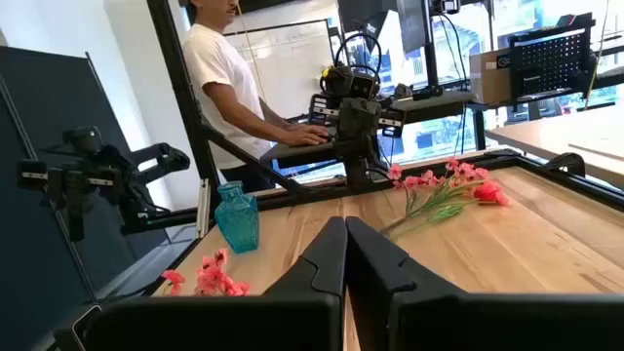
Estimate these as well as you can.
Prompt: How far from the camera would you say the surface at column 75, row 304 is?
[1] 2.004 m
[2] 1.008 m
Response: [1] 2.004 m

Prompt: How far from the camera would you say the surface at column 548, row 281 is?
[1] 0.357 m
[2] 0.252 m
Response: [1] 0.357 m

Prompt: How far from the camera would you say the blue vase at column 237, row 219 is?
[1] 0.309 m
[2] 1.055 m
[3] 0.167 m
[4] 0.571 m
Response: [4] 0.571 m

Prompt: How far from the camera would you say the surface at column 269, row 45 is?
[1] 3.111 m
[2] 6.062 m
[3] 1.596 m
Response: [1] 3.111 m

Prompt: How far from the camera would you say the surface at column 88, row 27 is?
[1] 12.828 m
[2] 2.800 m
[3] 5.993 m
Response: [2] 2.800 m

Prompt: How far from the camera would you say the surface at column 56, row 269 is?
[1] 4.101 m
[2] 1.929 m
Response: [2] 1.929 m

